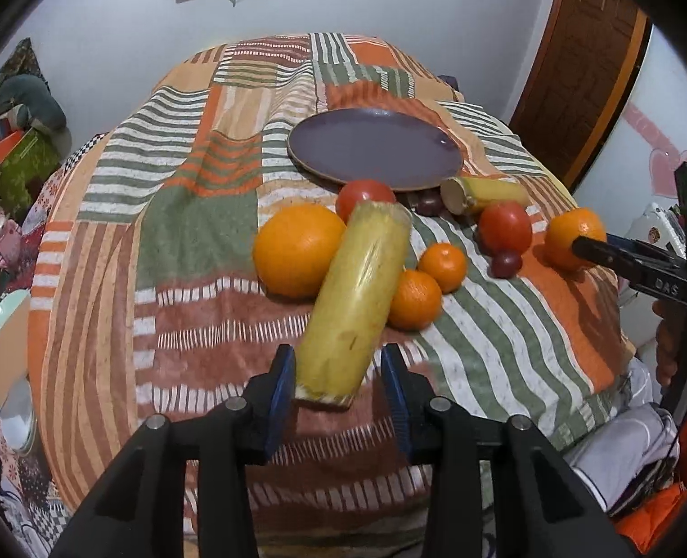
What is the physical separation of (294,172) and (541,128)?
2180 millimetres

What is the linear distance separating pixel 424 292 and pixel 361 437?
0.085 m

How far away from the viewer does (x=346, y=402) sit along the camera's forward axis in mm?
119

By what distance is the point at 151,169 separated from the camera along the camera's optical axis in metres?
0.249

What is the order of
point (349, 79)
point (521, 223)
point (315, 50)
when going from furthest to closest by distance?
point (315, 50) > point (349, 79) > point (521, 223)

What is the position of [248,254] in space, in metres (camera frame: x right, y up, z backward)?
(-0.069, 0.018, -0.191)

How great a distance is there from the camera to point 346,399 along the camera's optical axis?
0.118 meters

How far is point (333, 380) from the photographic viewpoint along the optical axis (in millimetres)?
117

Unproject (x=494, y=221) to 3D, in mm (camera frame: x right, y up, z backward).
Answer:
(120, 46, -193)

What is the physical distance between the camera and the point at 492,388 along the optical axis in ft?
0.423

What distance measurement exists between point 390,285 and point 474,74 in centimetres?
204.6

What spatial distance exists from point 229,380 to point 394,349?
0.096 m

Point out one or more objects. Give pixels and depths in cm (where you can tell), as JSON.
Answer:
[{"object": "purple plate", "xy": [376, 147], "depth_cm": 28.4}, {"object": "big orange", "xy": [298, 250], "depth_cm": 15.1}, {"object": "wooden door", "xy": [588, 82]}]

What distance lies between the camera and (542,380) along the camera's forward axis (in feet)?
0.422

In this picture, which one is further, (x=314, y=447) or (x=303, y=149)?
(x=303, y=149)

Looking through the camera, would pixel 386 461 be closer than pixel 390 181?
Yes

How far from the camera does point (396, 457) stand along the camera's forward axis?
0.389ft

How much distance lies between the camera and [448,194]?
21.8 cm
